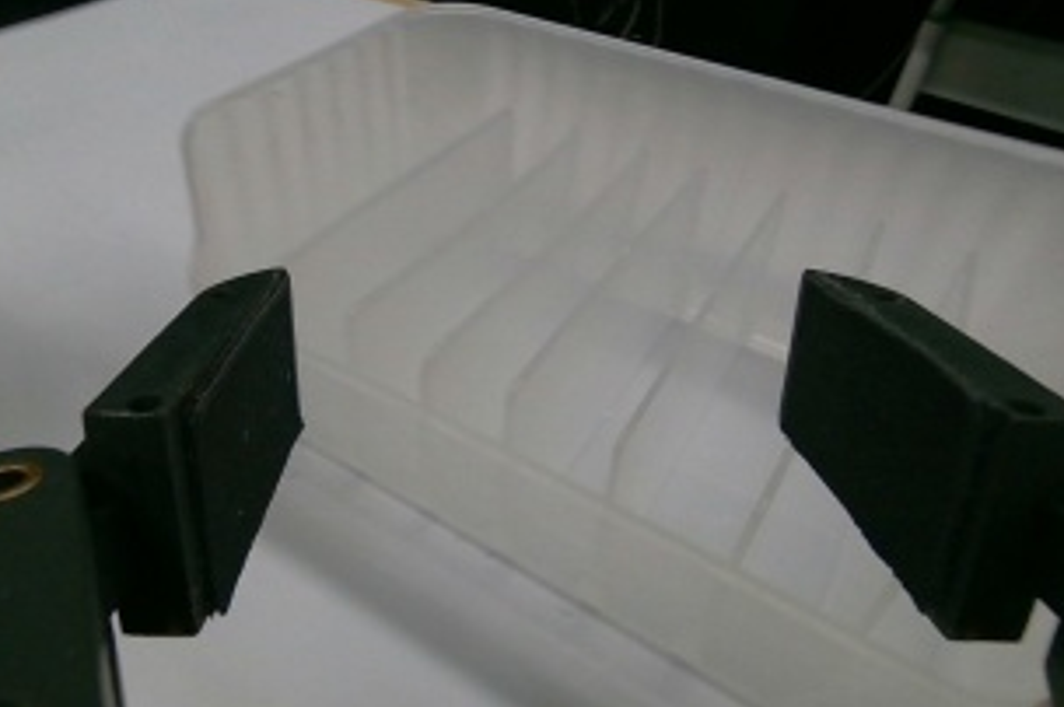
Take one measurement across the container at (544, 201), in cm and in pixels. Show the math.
Physical size ≈ 16.1 cm
Edge pixels: (618, 626), (755, 79)
Apparent size = √((755 - 618)² + (626 - 79)²) = 564 px
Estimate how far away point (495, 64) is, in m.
0.28
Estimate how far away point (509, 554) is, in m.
0.19
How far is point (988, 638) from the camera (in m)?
0.07
